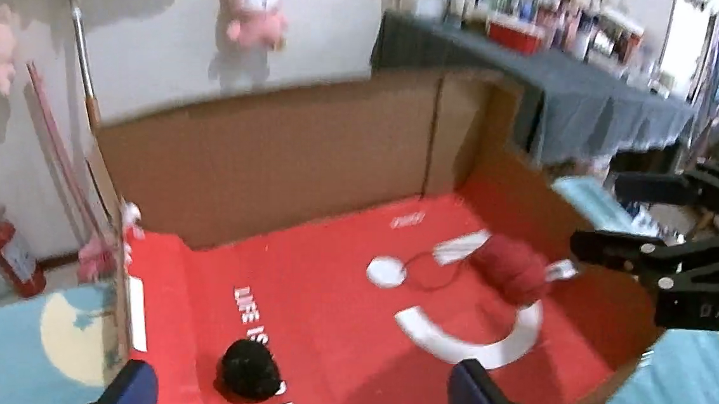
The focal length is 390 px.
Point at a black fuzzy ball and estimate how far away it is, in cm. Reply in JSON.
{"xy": [247, 372], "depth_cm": 22.3}
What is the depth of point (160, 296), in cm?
26.4
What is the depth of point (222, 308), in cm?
29.4
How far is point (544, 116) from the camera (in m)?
0.64
